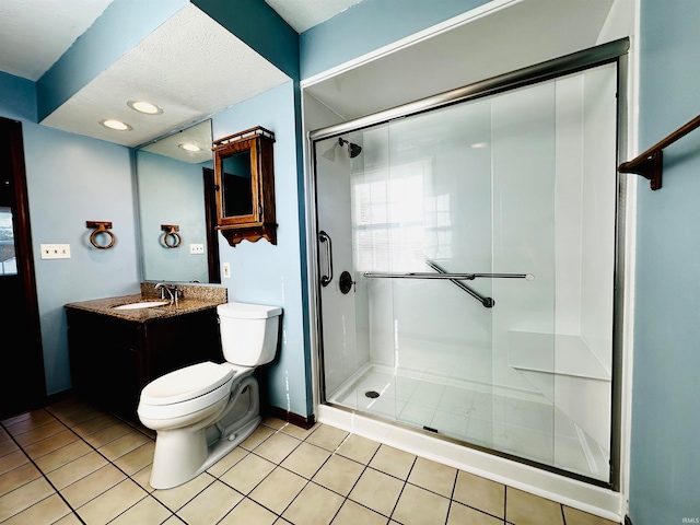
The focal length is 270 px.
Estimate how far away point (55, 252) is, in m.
2.09
